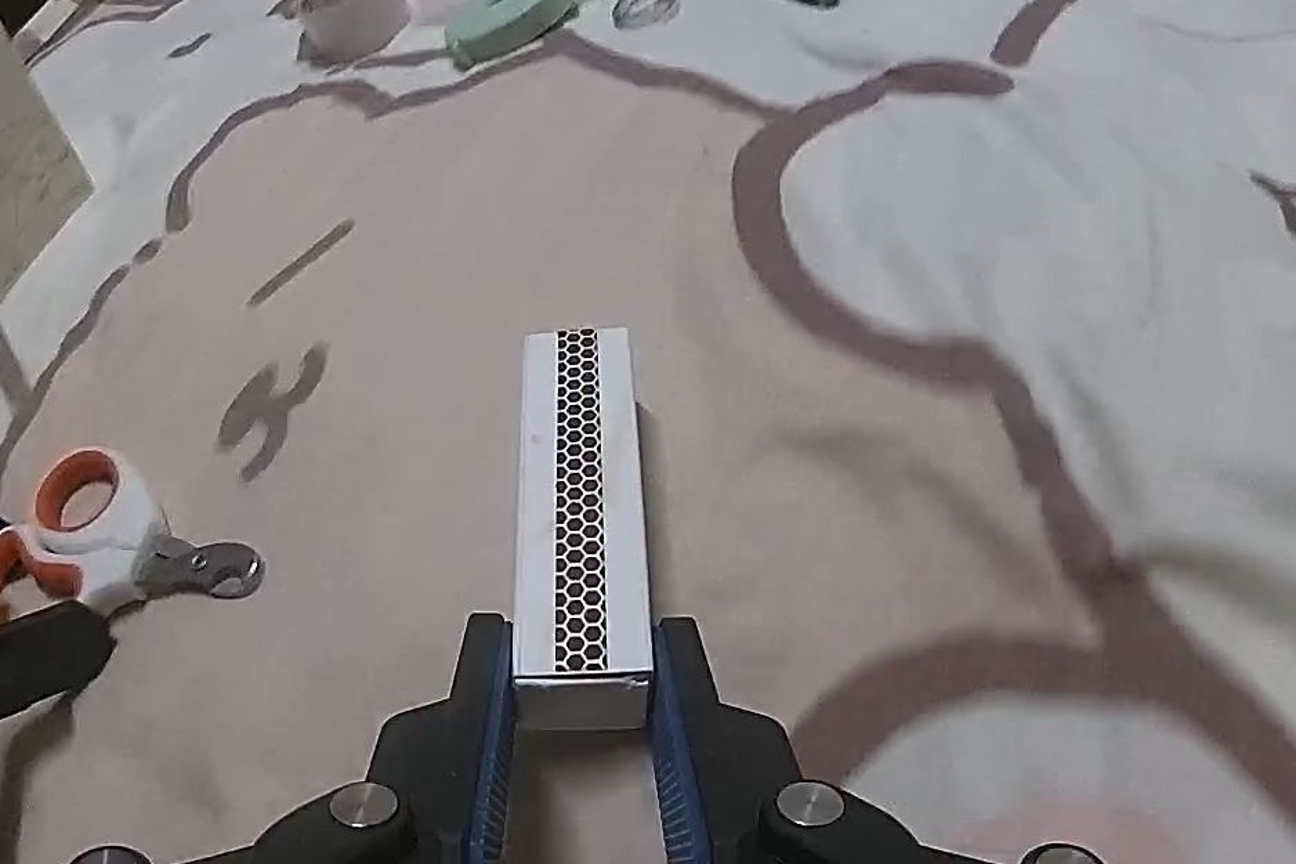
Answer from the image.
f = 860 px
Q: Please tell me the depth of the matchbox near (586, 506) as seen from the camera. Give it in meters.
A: I'd estimate 0.13 m.
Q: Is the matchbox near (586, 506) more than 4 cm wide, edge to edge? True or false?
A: False.
